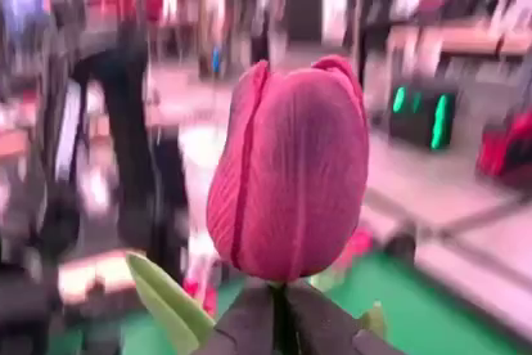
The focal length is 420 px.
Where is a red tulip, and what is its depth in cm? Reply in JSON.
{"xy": [287, 191], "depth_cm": 9.3}
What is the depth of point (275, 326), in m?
0.089
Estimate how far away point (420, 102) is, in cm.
316.0
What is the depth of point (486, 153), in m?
2.659
